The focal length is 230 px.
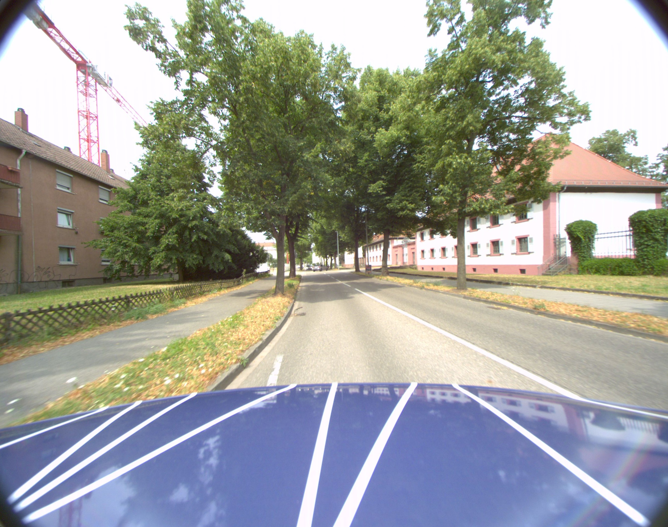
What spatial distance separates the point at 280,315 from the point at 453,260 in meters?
30.1

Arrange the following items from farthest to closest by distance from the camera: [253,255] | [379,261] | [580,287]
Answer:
[379,261] > [253,255] > [580,287]

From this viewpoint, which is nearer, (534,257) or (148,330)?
(148,330)

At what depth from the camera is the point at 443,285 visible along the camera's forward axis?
52.4 ft

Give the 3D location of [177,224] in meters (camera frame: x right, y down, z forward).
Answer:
(-13.03, -3.48, 19.40)

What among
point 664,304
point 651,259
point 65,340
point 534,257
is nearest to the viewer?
point 65,340

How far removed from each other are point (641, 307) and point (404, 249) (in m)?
43.3

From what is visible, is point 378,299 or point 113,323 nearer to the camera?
point 113,323

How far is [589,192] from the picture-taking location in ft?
62.5

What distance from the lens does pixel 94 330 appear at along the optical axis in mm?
5582

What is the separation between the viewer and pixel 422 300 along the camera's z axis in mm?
10871

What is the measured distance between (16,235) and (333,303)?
18.9m

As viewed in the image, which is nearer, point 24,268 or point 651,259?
point 651,259

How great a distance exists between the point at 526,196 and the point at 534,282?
647cm

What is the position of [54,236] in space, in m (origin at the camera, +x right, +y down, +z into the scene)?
(-19.96, -2.12, 16.66)

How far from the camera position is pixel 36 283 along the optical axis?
15.5 meters

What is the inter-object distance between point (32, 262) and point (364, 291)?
2160cm

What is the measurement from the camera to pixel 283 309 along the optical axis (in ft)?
26.4

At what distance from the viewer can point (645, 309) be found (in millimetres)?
6989

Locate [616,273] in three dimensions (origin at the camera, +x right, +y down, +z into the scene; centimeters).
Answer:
(1783, 49, 1486)

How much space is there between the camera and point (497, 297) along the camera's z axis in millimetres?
9700

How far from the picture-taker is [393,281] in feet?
65.7

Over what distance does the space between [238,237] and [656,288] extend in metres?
29.1
